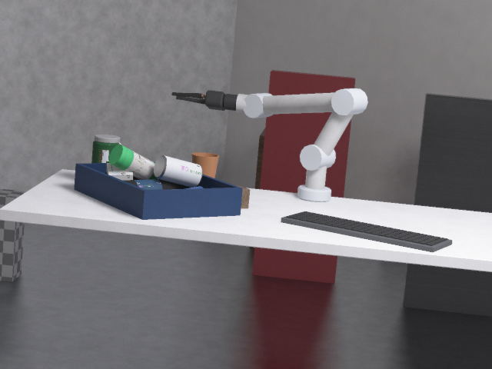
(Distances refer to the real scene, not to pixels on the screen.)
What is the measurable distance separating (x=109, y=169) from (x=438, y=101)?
2110 mm

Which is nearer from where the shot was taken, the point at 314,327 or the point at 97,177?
the point at 97,177

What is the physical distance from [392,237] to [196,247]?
3.02m

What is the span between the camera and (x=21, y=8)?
6.39 metres

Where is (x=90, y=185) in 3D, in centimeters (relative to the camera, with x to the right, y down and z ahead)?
(-42.8, 0.3, 349.4)

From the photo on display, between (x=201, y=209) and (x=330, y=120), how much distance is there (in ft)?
1.79

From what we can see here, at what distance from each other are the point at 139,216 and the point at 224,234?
234 millimetres

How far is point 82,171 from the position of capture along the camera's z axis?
3531mm

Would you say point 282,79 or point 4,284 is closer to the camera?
point 4,284

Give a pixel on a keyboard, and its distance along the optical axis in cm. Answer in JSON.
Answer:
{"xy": [367, 231], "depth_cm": 326.8}

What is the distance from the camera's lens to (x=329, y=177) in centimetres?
560.6

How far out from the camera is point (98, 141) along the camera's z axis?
3.63 metres

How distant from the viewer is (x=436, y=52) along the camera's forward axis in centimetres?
599.7

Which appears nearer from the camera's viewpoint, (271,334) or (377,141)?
(271,334)

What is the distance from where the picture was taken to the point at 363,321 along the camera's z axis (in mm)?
5116

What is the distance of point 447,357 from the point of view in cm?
473.5

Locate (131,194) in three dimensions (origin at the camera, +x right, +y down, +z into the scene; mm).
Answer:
(-298, 27, 3300)

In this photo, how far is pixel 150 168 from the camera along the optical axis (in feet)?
11.52
